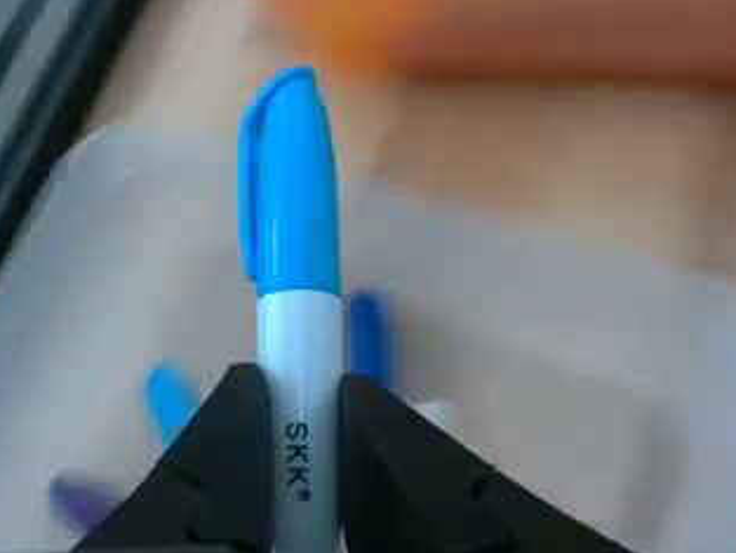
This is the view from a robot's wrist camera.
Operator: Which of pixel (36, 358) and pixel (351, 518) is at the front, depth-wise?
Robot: Pixel (351, 518).
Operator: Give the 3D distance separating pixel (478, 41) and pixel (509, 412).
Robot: Roughly 4.6 inches.
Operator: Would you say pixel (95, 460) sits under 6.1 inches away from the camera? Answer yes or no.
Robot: No.
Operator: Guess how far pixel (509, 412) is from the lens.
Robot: Roughly 8.7 inches.
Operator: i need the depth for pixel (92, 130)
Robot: Roughly 11.8 inches.
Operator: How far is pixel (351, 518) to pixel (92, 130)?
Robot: Roughly 9.9 inches.
